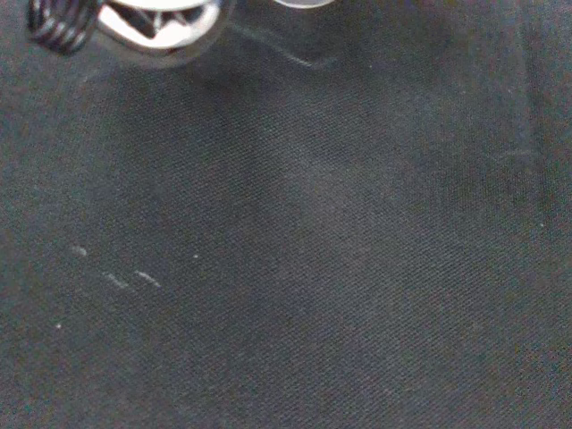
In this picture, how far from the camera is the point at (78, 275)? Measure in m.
0.114 m
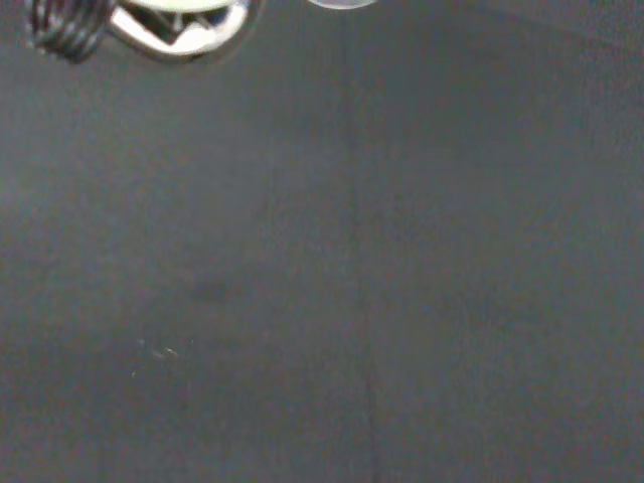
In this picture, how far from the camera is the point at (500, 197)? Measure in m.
0.410 m
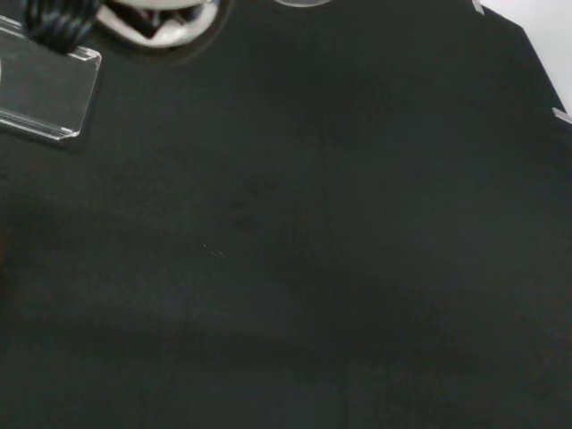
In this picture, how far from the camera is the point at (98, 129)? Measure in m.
0.418 m
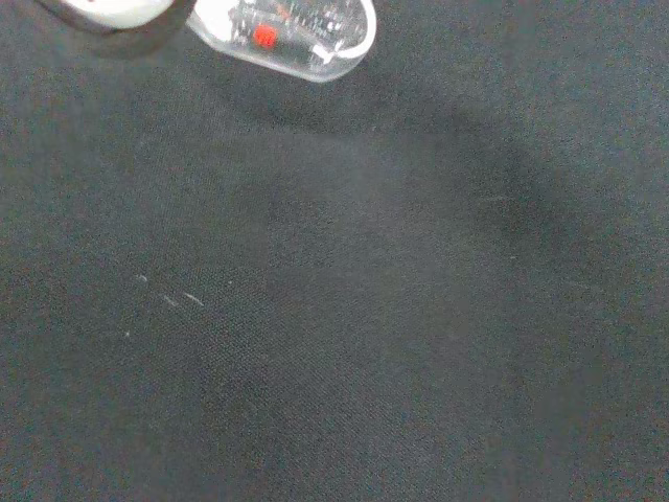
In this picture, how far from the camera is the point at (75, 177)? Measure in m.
0.183 m
